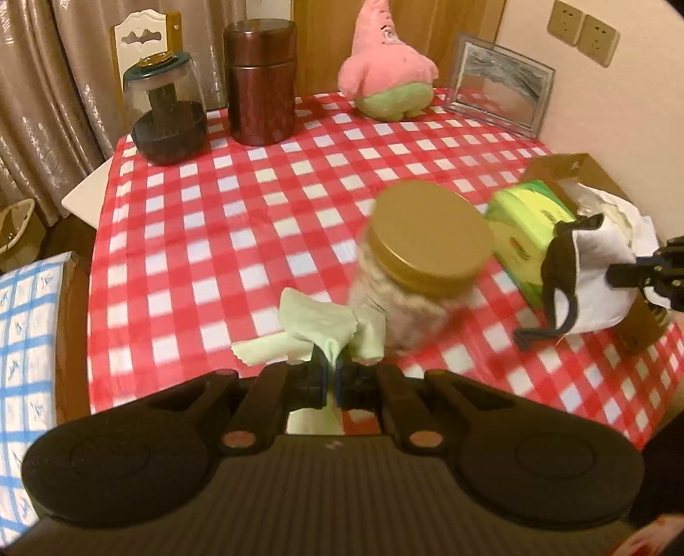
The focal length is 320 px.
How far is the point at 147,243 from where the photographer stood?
35.5cm

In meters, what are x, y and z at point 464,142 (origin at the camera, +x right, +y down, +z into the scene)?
(0.241, -0.242, 0.515)

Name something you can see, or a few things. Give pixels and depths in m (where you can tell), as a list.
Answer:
- red-checked cloth (222, 240): 0.366 m
- gold-lidded jar (421, 261): 0.196 m
- pale green cloth (319, 325): 0.151 m
- brown canister (261, 81): 0.390 m
- dark glass jar (165, 116)

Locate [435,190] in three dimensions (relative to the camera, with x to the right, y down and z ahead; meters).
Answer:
(0.080, -0.065, 0.235)

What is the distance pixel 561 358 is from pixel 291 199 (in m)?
0.394

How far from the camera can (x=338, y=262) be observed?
0.360 m

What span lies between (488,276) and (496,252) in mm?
36

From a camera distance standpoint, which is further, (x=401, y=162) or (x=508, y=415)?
(x=401, y=162)

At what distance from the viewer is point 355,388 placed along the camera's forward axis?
0.335ft

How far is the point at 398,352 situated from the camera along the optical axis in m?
0.288

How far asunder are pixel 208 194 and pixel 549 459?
448mm

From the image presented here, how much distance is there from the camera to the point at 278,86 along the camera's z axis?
1.343ft

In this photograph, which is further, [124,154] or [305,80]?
[305,80]

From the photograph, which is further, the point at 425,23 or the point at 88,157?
the point at 88,157

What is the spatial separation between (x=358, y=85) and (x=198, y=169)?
0.288 meters

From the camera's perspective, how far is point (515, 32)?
19.34 inches

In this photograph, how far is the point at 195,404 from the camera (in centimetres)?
7.0

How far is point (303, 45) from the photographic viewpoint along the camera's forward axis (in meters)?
0.483
